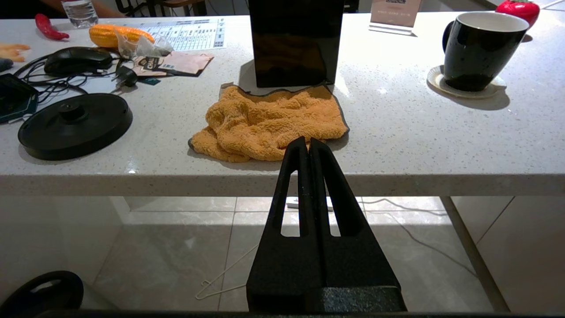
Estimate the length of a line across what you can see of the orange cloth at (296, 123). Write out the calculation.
Actual span: about 18.4 cm
Edges: (208, 123), (345, 123)
Apparent span = 345 - 208 = 137 px
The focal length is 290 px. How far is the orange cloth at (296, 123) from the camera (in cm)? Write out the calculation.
Depth = focal length * actual span / apparent span = 290 * 18.4 / 137 = 38.9 cm
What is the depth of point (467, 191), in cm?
34.6
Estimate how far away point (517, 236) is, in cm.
100.2
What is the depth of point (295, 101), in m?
0.42
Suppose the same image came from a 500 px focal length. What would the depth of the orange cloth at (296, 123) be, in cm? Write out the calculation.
Depth = focal length * actual span / apparent span = 500 * 18.4 / 137 = 67.2 cm
